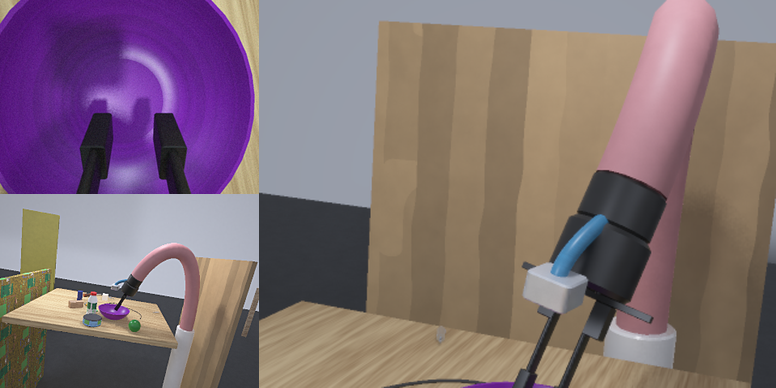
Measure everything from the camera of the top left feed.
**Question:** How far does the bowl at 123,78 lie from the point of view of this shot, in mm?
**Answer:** 151

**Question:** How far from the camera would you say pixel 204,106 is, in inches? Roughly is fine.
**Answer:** 6

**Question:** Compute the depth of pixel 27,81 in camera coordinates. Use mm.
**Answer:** 120

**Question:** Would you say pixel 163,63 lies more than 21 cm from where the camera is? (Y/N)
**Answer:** N

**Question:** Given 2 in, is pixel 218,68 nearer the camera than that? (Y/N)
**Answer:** N

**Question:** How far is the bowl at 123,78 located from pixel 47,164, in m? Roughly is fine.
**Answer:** 0.08

